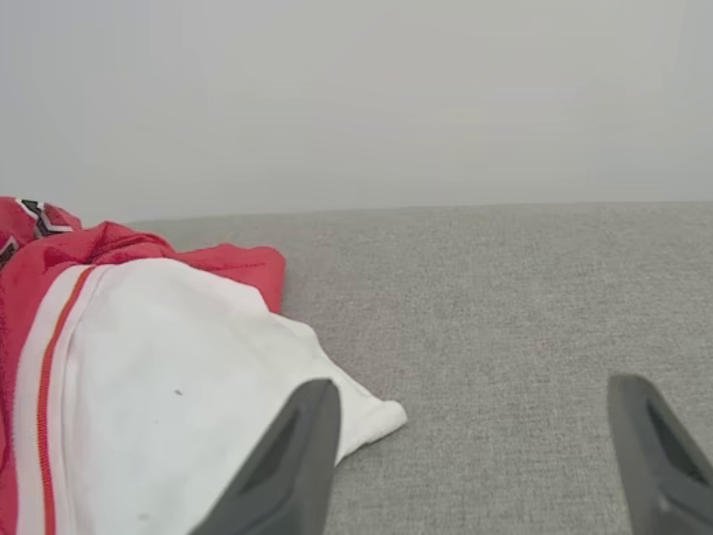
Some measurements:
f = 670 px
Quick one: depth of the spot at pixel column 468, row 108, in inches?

22.9in

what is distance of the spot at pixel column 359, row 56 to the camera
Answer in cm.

57.4cm

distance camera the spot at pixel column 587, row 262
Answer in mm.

342mm

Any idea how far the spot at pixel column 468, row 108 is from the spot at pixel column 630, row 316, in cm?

33.6cm

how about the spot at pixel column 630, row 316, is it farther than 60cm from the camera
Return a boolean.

false

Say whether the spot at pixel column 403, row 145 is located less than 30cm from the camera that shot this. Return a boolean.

false

